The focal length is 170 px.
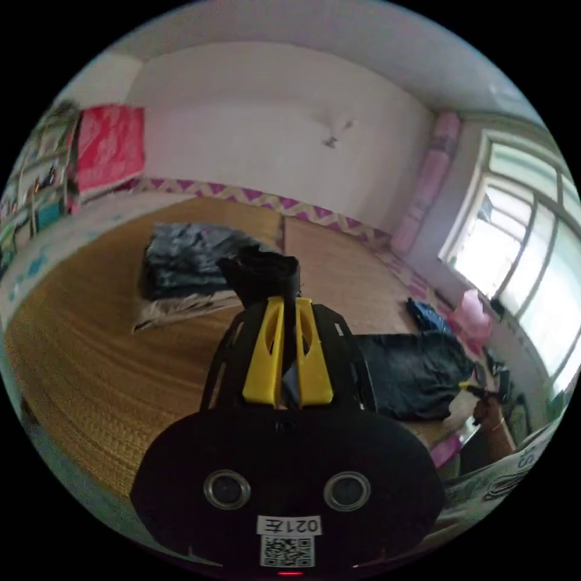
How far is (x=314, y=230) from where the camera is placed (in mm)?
1652

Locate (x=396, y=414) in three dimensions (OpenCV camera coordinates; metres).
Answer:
(0.273, 0.317, 0.338)

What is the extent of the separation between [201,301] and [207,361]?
0.164 meters

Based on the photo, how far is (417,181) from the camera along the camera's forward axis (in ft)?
5.184

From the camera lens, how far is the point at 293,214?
1951mm

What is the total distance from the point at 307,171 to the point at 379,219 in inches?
45.21

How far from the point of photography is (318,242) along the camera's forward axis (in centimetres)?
133.3

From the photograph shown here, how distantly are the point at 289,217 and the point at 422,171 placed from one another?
1.849 metres

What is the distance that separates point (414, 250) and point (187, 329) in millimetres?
2376

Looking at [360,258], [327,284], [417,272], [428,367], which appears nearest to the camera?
[428,367]

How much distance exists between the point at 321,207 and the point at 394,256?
114.0 centimetres

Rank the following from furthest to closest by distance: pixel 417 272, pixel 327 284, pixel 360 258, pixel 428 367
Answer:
pixel 417 272, pixel 360 258, pixel 327 284, pixel 428 367

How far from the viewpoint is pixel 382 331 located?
0.637 metres

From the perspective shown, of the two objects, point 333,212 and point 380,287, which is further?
point 333,212

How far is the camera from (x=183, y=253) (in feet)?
1.204

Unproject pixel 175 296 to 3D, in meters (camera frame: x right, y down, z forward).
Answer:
(-0.308, 0.002, 0.384)

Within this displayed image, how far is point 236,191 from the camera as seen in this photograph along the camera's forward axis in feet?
5.642

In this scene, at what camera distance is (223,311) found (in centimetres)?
46.8

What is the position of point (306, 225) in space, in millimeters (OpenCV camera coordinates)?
(136, -744, 1722)

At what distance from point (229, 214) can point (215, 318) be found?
3.884ft

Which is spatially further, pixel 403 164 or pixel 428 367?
pixel 403 164

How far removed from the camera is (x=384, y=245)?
2.208 metres

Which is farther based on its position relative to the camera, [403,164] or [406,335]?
[403,164]
